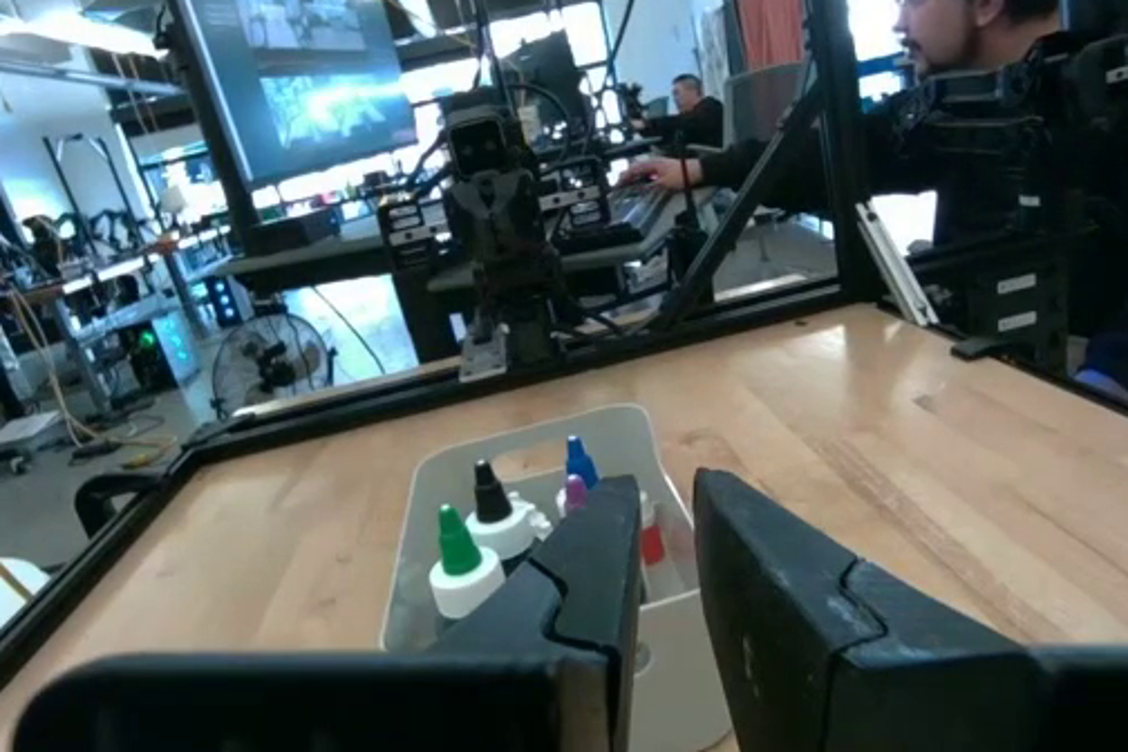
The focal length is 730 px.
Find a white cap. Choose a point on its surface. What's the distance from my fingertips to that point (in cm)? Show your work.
Where the fingertips would meet: pixel (659, 490), depth ≈ 11.0 cm
White cap: pixel (459, 591), depth ≈ 27.2 cm
Ahead = object depth - fingertip depth = 27.2 - 11.0 = 16.2 cm
Right of the fingertips ≈ -6.0 cm
Down from the fingertips ≈ 6.6 cm
Straight-line distance = √(ahead² + right² + down²) = √(16.2² + (-6.0)² + 6.6²) = 18.5 cm
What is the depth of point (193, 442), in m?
0.761
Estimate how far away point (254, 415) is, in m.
0.825
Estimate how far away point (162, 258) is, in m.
4.536
